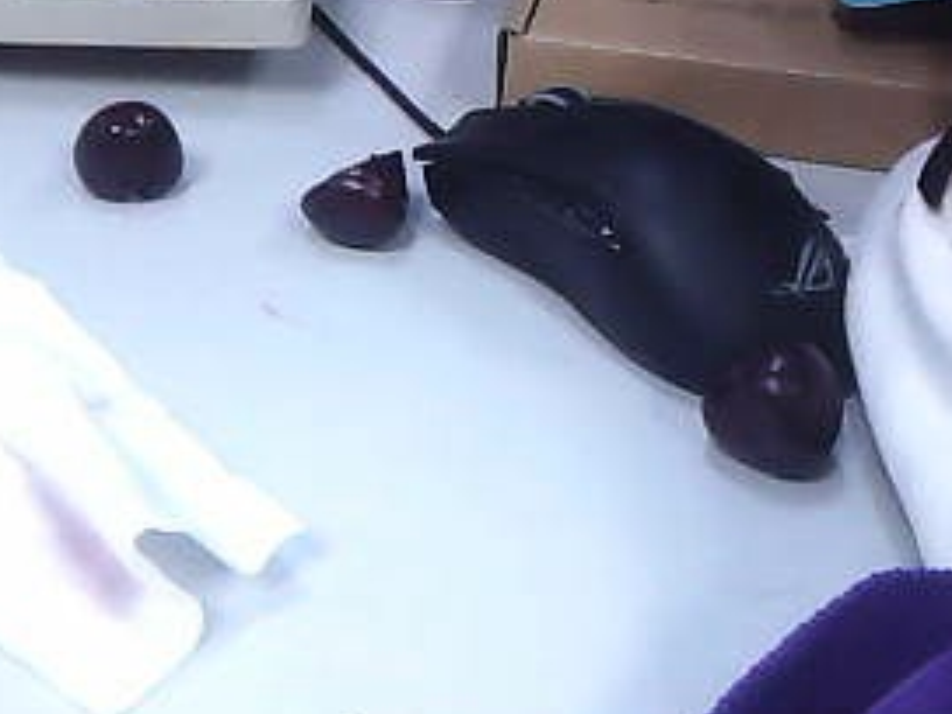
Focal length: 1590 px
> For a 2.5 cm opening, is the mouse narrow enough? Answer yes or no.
no
